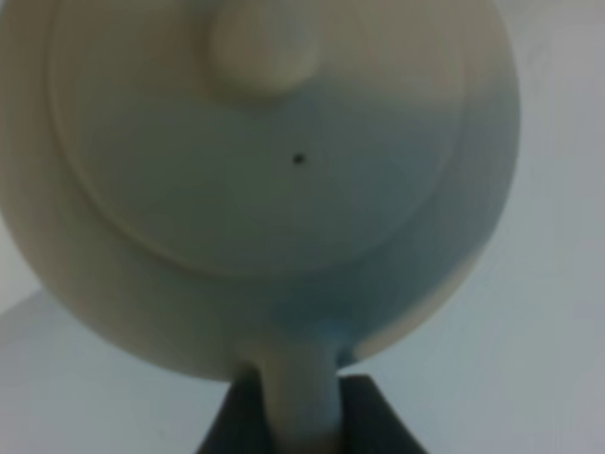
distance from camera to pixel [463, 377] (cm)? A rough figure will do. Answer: 48 centimetres
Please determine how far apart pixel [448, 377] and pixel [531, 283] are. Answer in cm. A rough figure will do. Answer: 8 centimetres
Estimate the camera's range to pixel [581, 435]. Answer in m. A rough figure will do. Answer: 0.47 metres
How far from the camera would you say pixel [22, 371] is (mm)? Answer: 423 millimetres
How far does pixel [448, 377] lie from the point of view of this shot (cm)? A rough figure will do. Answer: 48 centimetres
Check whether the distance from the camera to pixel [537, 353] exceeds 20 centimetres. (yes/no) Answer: Yes
